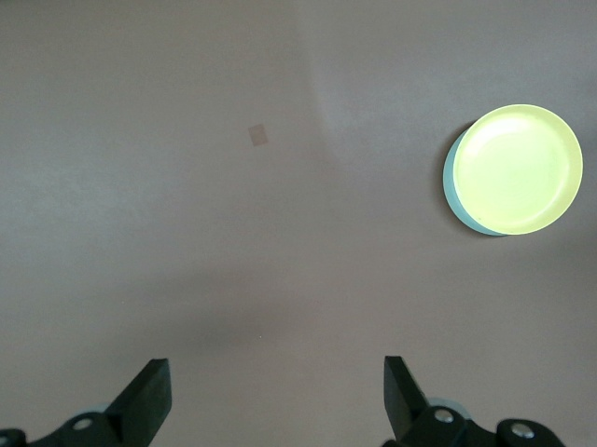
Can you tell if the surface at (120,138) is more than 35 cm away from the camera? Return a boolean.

true

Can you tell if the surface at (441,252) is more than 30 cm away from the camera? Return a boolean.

true

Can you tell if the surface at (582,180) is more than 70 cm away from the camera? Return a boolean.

false

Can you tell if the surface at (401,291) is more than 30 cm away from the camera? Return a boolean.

true

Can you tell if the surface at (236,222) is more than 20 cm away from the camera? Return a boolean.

true

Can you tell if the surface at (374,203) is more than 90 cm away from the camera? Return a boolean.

false

